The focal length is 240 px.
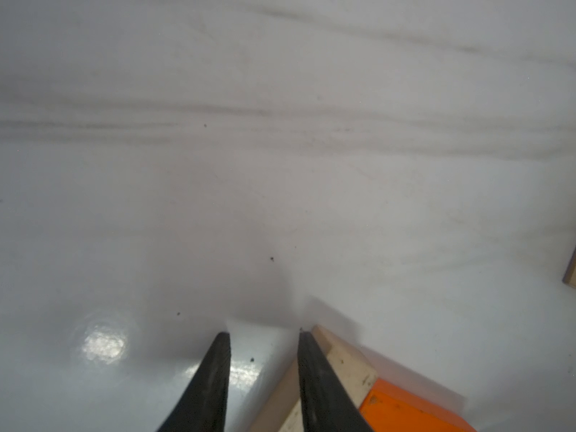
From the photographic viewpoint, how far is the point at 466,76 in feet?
0.38

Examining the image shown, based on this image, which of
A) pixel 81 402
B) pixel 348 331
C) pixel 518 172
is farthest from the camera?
pixel 518 172

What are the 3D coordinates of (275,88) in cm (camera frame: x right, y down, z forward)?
(-0.5, -4.4, 8.7)

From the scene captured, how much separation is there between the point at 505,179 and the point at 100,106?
18.0cm

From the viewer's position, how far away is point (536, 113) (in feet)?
0.44

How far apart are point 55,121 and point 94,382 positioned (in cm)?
8.4

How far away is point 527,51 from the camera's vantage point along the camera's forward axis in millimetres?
126

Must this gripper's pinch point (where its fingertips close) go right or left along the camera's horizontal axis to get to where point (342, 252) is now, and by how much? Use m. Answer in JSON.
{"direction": "right", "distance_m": 0.032}

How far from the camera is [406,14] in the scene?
101 mm

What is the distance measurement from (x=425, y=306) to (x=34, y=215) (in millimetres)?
164

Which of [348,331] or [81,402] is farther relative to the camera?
[348,331]

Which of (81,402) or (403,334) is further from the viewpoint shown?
(403,334)

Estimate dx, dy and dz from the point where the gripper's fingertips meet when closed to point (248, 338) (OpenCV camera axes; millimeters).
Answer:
(-7, -1, 3)

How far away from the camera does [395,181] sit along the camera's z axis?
0.363ft

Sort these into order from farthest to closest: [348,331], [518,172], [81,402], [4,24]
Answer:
[518,172] > [348,331] > [81,402] > [4,24]

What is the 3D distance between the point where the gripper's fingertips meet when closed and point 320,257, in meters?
0.04

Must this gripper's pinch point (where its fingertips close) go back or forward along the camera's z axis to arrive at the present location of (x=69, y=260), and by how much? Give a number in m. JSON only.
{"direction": "back", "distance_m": 0.023}

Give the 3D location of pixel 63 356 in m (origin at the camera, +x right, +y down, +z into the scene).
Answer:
(-0.077, 0.045, 0.077)

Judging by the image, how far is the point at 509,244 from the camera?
0.465 ft

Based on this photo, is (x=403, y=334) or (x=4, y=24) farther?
(x=403, y=334)

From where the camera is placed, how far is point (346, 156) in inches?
3.97

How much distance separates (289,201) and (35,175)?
83mm

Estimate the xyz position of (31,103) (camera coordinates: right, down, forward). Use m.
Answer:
(-0.076, -0.031, 0.063)

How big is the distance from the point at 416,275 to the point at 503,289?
62 millimetres

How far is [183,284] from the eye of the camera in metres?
0.09

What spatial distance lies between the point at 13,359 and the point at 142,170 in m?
0.07

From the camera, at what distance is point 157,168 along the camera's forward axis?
0.08 meters
